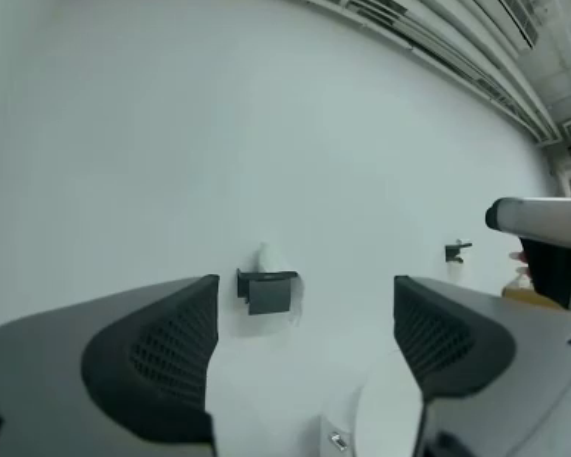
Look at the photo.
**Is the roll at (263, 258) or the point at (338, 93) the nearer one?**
the roll at (263, 258)

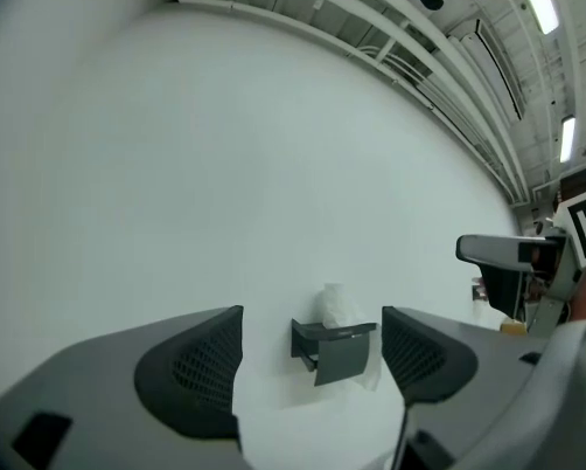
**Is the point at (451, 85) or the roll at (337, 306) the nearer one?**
the roll at (337, 306)

